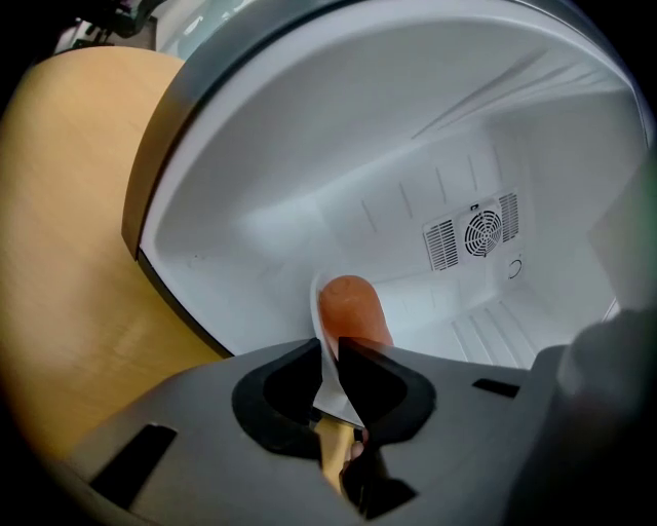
Distance of pixel (471,298) from the lens (cm)? Number only.
26.3

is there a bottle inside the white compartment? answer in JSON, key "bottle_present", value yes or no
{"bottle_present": "no"}

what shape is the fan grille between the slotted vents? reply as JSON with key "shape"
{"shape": "round"}

Guess how far pixel (329,182) is from the lens. [cm] Number only.
20.5

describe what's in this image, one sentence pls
A gripper holds a white piece with a rounded orange-brown item by it, in front of a white, fridge-like compartment with a vent panel at the back, next to a light wood-toned surface.

Is the open fridge at (410,154) or is pixel (358,240) the farther one from the camera?
pixel (358,240)

